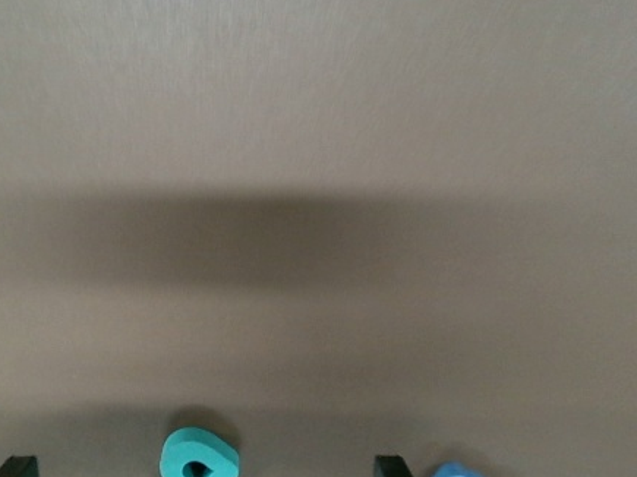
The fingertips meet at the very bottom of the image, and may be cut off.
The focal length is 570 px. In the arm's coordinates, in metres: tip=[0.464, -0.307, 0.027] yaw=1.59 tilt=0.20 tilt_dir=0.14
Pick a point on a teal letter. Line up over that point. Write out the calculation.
Teal letter: at (196, 471)
Where the gripper would land: (210, 409)
Error right in the picture ≈ -0.005 m
Error up in the picture ≈ -0.023 m
Picture right, in the arm's axes = (cos(yaw), sin(yaw)) = (cos(1.59), sin(1.59)) = (-0.019, 1.000)
Picture up, in the arm's axes = (-sin(yaw), cos(yaw)) = (-1.000, -0.019)
Move = error right × picture right + error up × picture up = -0.005 × (-0.019, 1.000) + (-0.023) × (-1.000, -0.019) = (0.023, -0.005) m
Target = tip + move = (0.464, -0.307) + (0.023, -0.005) = (0.487, -0.312) m
Distance to move = √(0.023² + (-0.005)²) = 0.024 m
Already lined up (within 0.02 m)? 0.024 ≥ 0.02, so no
